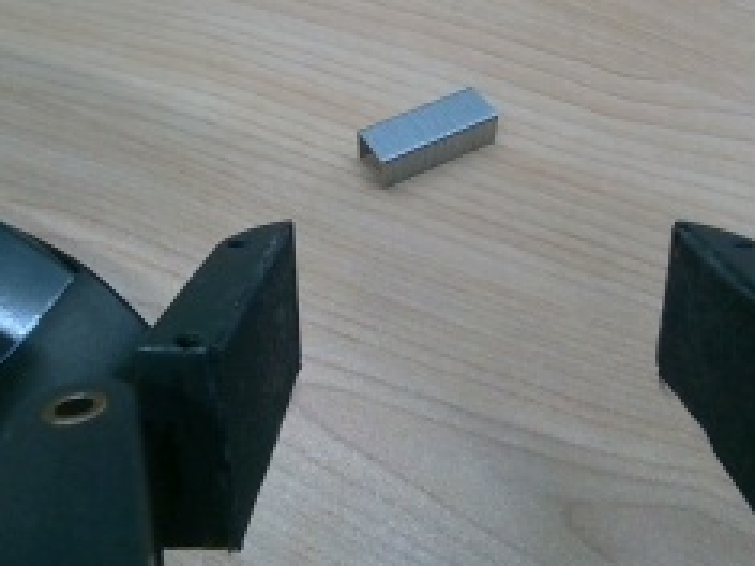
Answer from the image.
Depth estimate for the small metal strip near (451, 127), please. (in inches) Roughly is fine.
About 7 inches.
